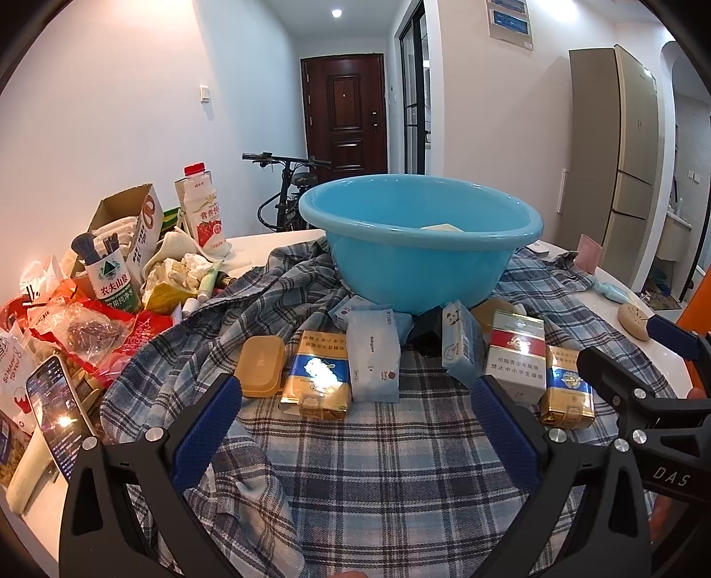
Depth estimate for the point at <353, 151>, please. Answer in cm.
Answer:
Around 362.0 centimeters
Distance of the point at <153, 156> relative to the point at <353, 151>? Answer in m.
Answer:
Around 3.397 meters
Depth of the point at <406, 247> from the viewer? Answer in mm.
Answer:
Around 227 millimeters
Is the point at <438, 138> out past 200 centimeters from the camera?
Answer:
No
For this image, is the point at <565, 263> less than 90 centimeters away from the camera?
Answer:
Yes
